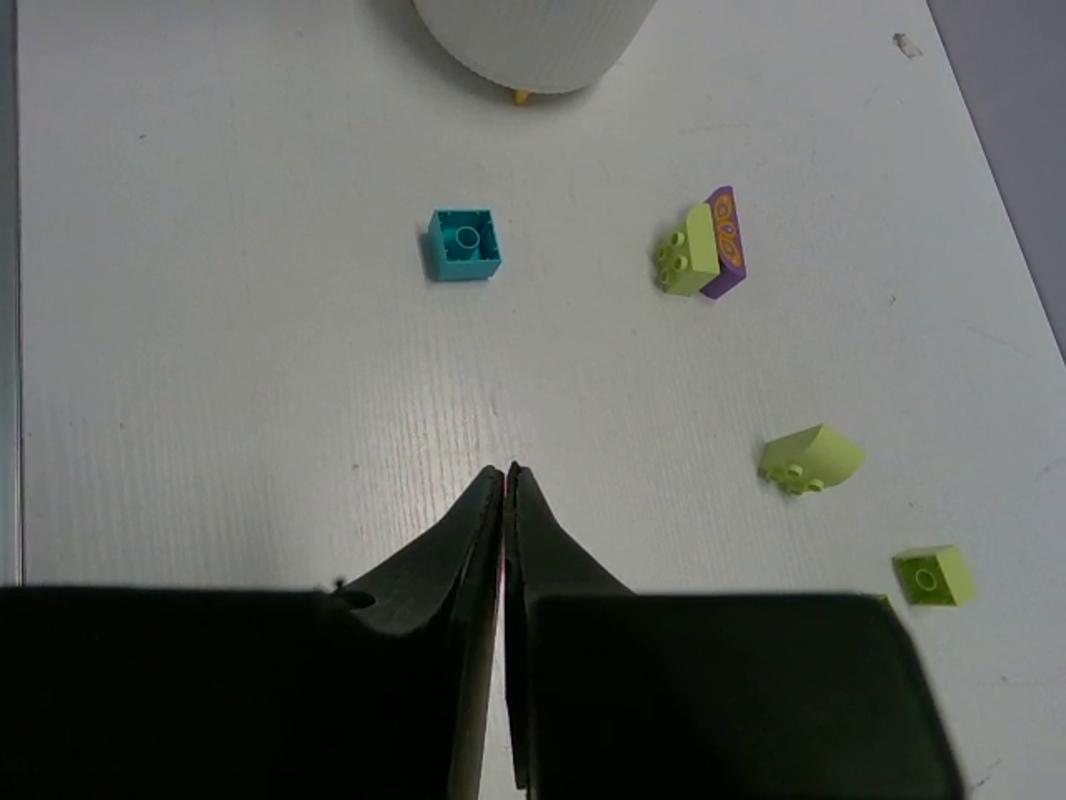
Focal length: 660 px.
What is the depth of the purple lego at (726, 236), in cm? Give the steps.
True span ≈ 6.6 cm
Endpoints: (723, 294), (729, 188)
Span in the image = √((729 − 723)² + (294 − 188)²) = 106 px
Depth = focal length × true span ÷ span in the image = 660 × 6.6 ÷ 106 = 41.1 cm
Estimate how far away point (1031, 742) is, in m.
0.411
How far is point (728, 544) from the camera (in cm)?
37.5
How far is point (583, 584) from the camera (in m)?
0.084
